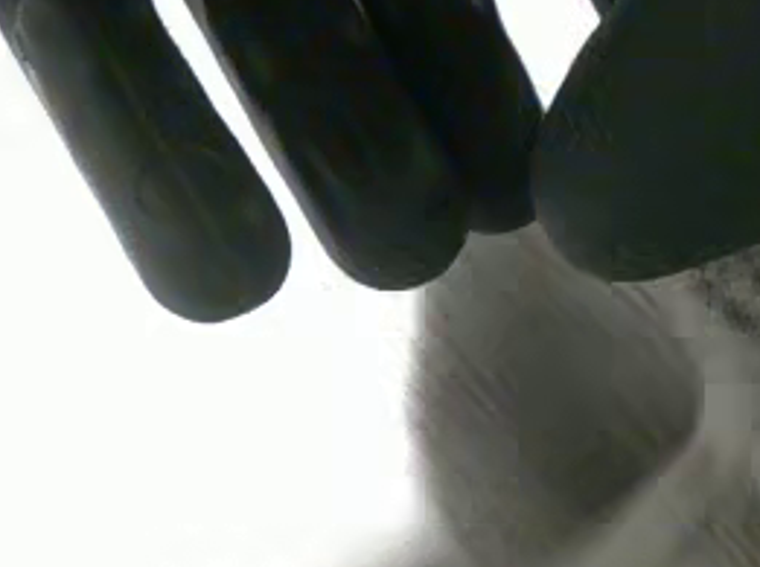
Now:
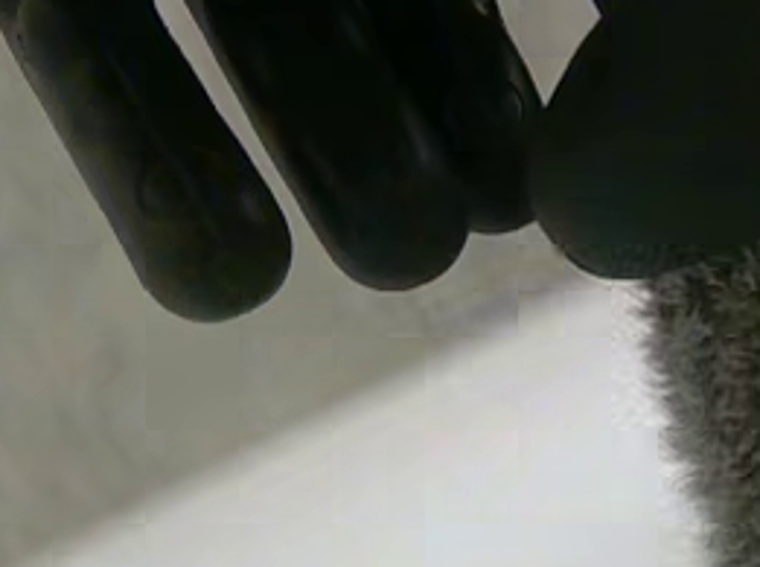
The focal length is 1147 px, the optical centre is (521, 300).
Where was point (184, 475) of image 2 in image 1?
out of view
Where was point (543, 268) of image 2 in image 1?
out of view
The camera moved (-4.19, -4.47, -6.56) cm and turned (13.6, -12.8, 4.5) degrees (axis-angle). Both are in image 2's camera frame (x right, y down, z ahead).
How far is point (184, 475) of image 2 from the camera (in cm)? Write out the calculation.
Match in image 1: out of view, so can't triangulate
Estimated depth ≈ 74.8 cm
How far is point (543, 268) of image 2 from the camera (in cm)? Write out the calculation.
Match in image 1: out of view, so can't triangulate
Estimated depth ≈ 82.3 cm
